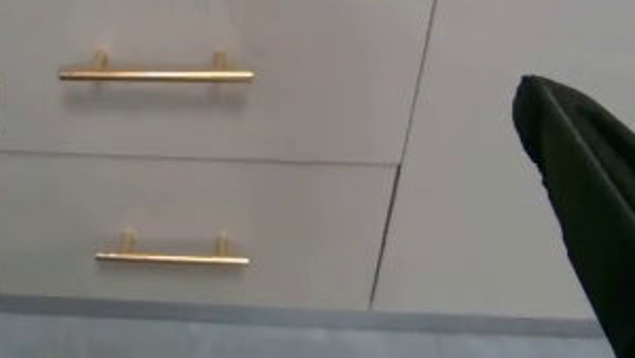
camera distance: the spot at pixel (519, 344) less than the spot at pixel (138, 100)? (yes/no) No.
Depth reading at the spot at pixel (424, 43), in mm? 536
What's the distance from my viewpoint to the spot at pixel (45, 142), in mm? 591
What is the distance between the spot at pixel (424, 43) and the spot at pixel (89, 1), measured point to point, in mm? 254
Camera distance of the spot at pixel (267, 221), in mm? 687
How long would a straight line from the spot at pixel (314, 115) to the spot at pixel (138, 100) be, in mm? 147
Which is farther from the spot the photo was taken from, the spot at pixel (314, 115) or the spot at pixel (89, 1)? spot at pixel (314, 115)
